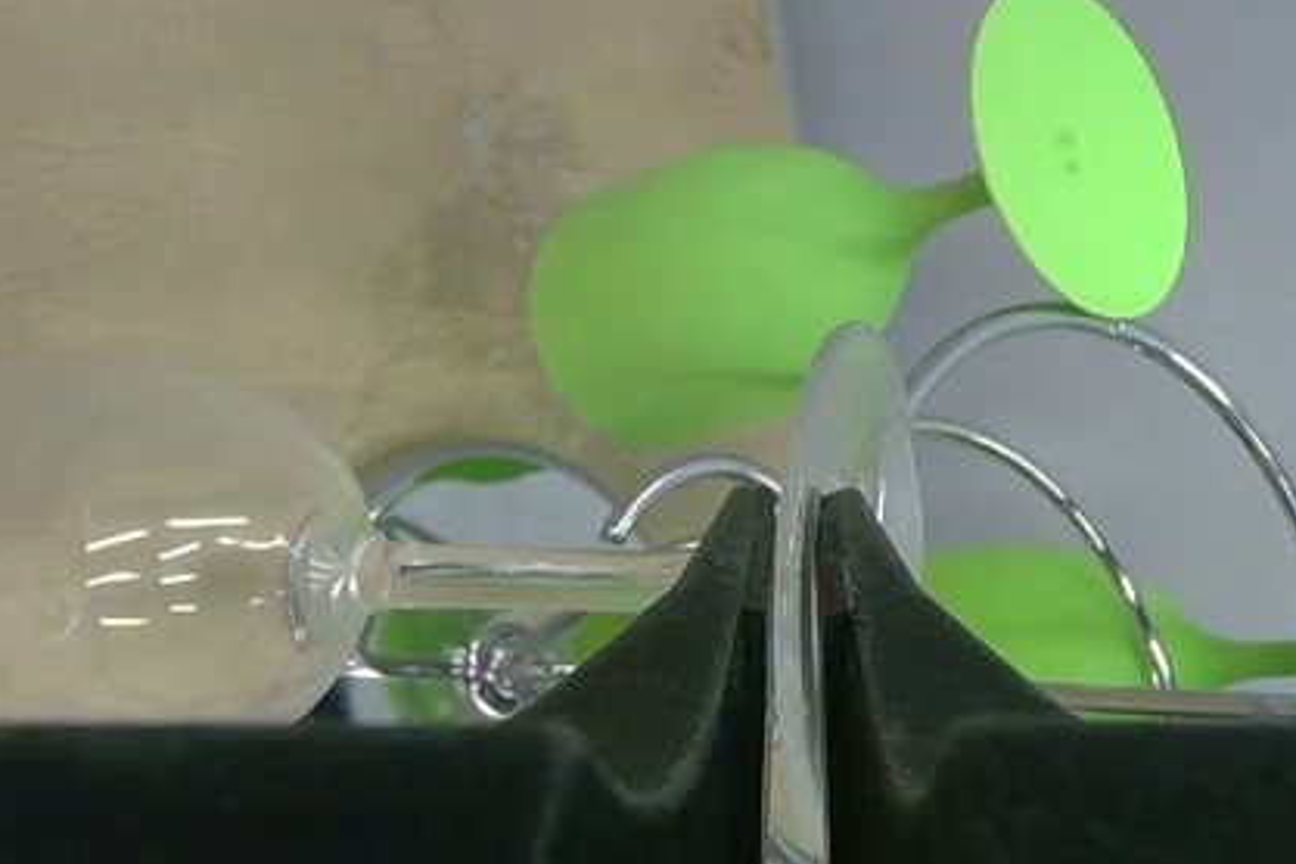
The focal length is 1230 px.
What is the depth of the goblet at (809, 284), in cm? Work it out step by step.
Real size ≈ 17.7 cm
Edge pixels: (572, 404), (1163, 106)
Apparent size = √((1163 − 572)² + (404 − 106)²) = 662 px
Depth = focal length × real size / apparent size = 1230 × 17.7 / 662 = 32.9 cm
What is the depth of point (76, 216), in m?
0.342
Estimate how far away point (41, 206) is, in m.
0.337
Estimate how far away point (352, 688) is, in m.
0.361
